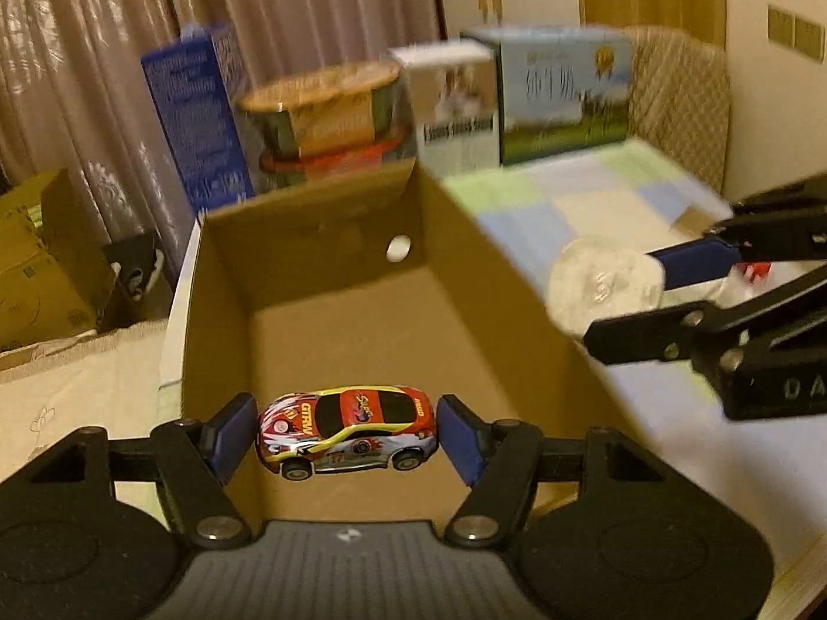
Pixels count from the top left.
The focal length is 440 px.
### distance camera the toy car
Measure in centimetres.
13.4

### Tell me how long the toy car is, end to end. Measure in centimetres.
5.8

